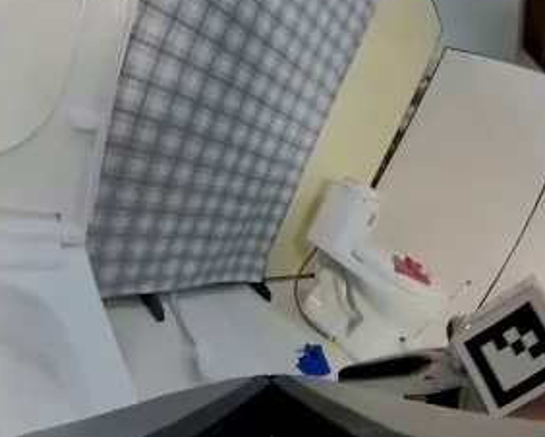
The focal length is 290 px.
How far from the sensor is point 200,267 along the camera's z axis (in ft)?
3.397

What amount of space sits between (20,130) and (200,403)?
0.405 metres

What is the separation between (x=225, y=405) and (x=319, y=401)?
0.099 ft

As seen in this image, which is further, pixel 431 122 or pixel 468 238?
pixel 431 122

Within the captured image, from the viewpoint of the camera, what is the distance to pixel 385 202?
181.2cm

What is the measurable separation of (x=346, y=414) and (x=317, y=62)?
3.577ft

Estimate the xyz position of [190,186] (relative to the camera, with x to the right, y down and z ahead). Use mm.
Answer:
(-246, -96, 852)

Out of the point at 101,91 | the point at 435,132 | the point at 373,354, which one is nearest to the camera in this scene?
the point at 101,91

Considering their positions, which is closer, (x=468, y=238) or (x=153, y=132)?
(x=153, y=132)

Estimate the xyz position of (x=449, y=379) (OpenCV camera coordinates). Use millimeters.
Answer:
(130, 117, 180)

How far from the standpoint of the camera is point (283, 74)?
0.889 m

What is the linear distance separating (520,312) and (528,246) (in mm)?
1680

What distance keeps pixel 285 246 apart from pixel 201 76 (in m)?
0.857

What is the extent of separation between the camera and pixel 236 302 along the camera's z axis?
121.3 cm

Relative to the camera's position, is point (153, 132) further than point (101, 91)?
Yes

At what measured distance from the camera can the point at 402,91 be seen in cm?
147.4

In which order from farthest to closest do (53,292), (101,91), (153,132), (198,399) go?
(153,132)
(101,91)
(53,292)
(198,399)

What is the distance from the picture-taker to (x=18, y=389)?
28.2cm

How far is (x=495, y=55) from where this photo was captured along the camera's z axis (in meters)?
2.206

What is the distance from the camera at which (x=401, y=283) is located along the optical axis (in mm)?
1038

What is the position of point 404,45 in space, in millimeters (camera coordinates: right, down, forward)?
(672, -872, 1288)

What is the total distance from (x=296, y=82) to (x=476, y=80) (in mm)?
1360

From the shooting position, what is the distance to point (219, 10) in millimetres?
643
